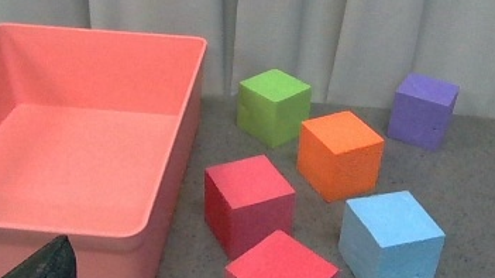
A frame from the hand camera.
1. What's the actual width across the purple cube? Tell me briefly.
Looks like 2.6 inches.
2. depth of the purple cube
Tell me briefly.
24.6 inches or so.
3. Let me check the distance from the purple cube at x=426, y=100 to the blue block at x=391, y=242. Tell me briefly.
Straight line: 9.7 inches.
